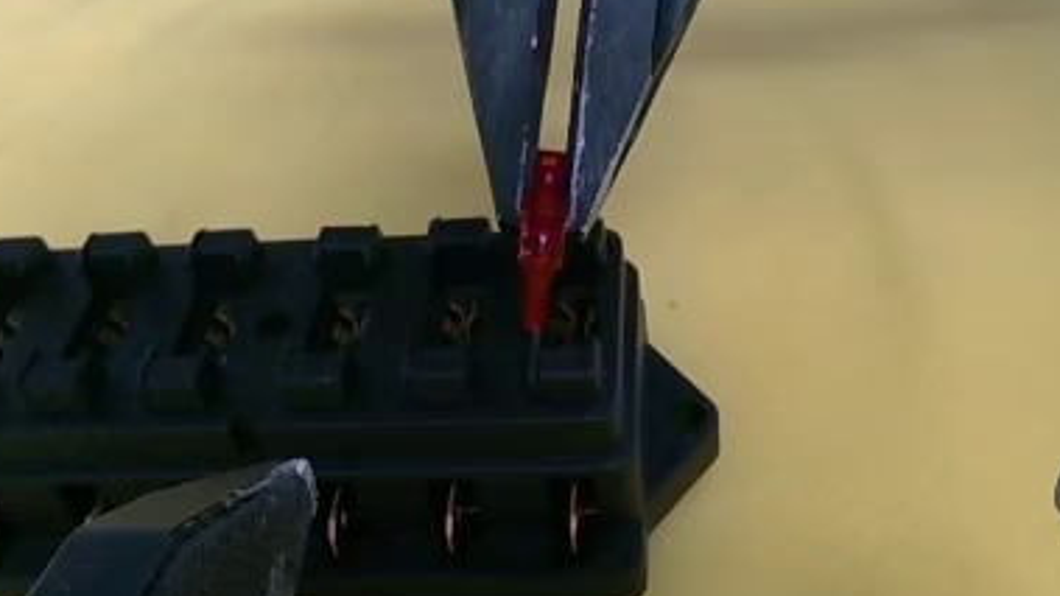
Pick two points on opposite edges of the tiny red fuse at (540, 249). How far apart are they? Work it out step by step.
True span ≈ 2.2 cm
Edges: (531, 331), (552, 153)
Span in pixels = √((552 − 531)² + (331 − 153)²) = 179 px
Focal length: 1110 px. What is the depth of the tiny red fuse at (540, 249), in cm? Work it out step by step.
Depth = focal length × true span / span in pixels = 1110 × 2.2 / 179 = 13.6 cm
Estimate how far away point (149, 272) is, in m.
0.150
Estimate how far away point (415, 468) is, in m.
0.131
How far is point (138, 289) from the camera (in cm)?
14.9
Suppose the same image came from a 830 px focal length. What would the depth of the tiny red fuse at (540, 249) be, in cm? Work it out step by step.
Depth = focal length × true span / span in pixels = 830 × 2.2 / 179 = 10.2 cm
